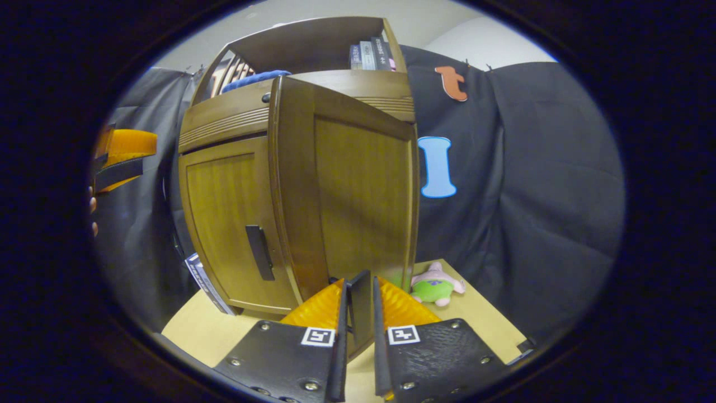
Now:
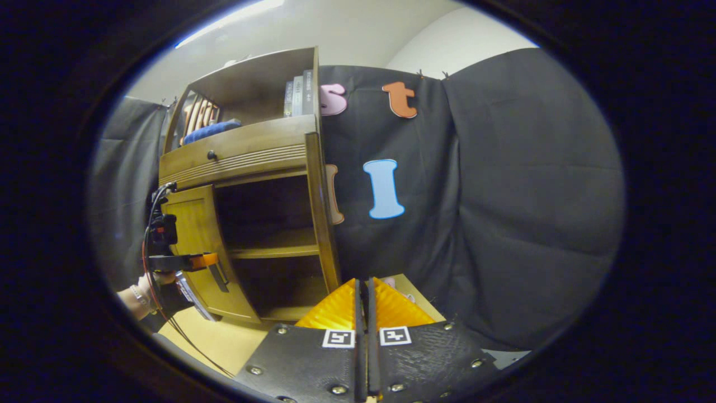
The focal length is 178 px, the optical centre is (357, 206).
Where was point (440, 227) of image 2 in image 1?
[482, 213]
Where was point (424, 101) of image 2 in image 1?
[472, 88]
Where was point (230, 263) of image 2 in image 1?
[277, 243]
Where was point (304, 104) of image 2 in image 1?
[378, 66]
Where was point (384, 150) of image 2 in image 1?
[437, 129]
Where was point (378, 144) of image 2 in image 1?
[432, 122]
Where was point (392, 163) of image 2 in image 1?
[447, 142]
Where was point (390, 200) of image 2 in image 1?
[443, 179]
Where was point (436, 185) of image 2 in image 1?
[483, 170]
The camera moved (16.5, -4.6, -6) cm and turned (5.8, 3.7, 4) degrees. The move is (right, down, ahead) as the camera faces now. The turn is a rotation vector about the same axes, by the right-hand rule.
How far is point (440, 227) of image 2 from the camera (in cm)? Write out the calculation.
Same point in image 1: (482, 213)
Lens distortion: too large to triangulate
Estimated depth ≈ 85.0 cm
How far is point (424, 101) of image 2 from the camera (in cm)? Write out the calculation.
Same point in image 1: (472, 88)
Lens distortion: too large to triangulate
Estimated depth ≈ 76.3 cm
